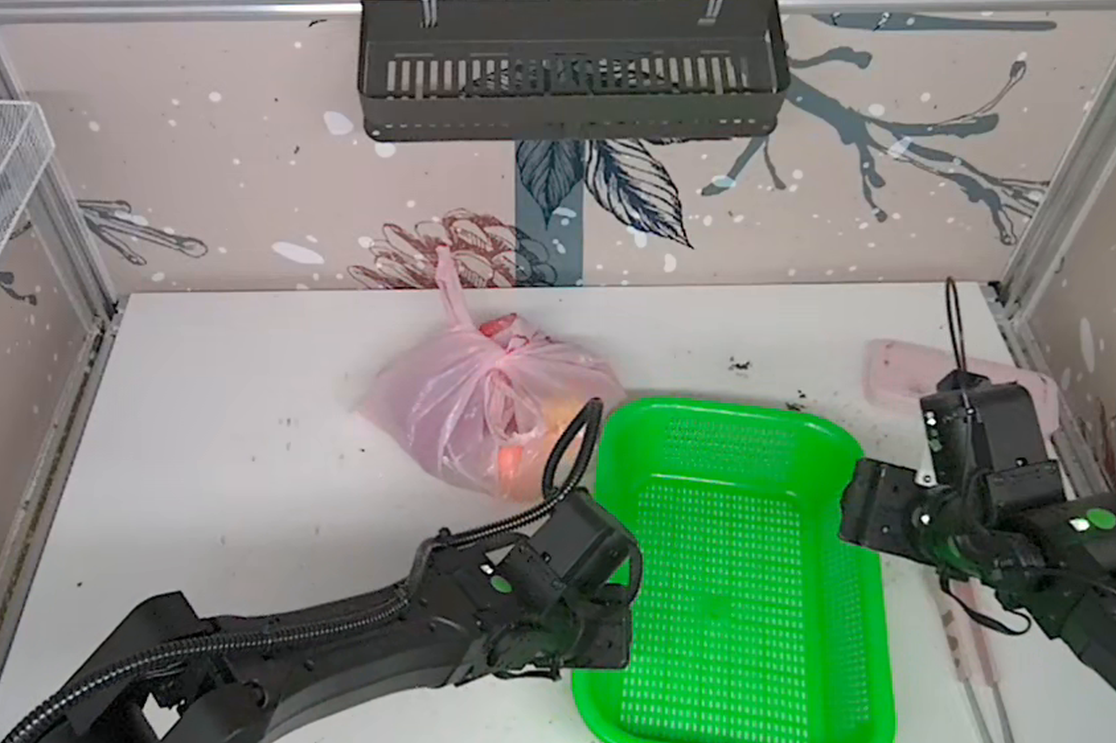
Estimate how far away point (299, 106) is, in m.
1.089
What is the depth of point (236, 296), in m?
1.281
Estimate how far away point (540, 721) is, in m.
0.894
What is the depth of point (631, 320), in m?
1.260
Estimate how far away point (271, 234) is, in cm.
122.7
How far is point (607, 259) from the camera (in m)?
1.270
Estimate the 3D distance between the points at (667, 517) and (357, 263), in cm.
52.6
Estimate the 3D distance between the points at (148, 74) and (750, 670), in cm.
89.3
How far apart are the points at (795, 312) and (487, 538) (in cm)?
73.5
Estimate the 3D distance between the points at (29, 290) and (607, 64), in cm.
73.2
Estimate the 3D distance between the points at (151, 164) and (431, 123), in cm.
40.3
